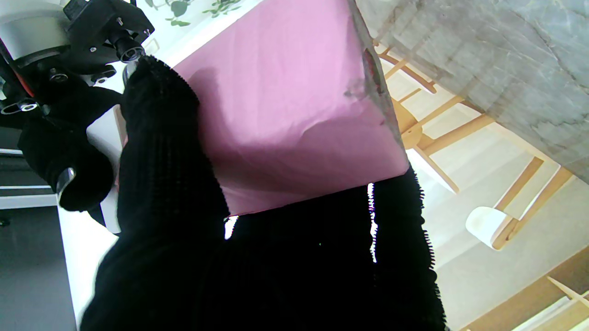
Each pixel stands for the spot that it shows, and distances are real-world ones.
The direct distance between point <534, 188> and point <472, 185> works out to 2.7 inches.
Between point <521, 308> and point <472, 185>, the nearer to the camera turns out to be point <521, 308>.
The straight-line distance between point <521, 308> and point <45, 246> is 130.9 inches.
